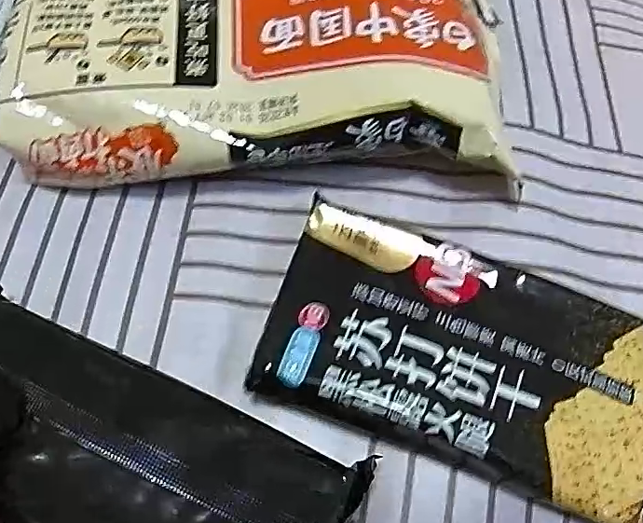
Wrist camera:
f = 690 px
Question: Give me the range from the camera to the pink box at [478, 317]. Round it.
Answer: not in this picture

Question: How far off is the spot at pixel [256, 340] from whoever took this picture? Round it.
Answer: 18 cm

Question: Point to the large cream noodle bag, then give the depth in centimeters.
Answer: [252, 35], 20 cm

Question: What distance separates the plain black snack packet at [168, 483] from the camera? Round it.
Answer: 14 cm

